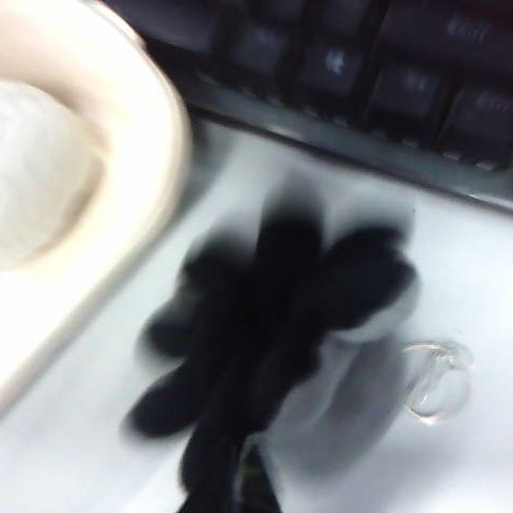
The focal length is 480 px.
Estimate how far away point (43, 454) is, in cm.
17.6
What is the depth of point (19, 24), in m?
0.165
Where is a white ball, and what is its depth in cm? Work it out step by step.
Position in the image: (12, 150)
Edge pixels: (13, 81), (13, 264)
Span in pixels = 264 - 81 = 183 px
Actual span ≈ 6.2 cm
Distance = focal length × actual span / span in pixels = 480 × 6.2 / 183 = 16.3 cm
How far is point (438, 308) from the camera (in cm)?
16.8
